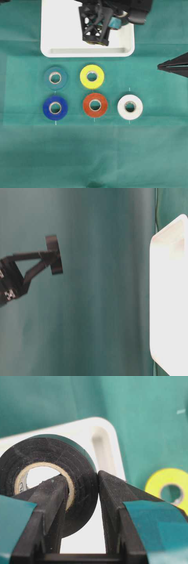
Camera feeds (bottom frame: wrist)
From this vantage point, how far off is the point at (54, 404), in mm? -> Roughly 411 mm.
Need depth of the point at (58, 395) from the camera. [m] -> I'd estimate 0.409 m.
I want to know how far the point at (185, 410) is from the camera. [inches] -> Close to 14.7 in.
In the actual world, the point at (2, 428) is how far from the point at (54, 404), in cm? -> Just about 10.1 cm.
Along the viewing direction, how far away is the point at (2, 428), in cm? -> Maybe 42.4 cm.
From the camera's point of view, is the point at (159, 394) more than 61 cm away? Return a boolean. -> false
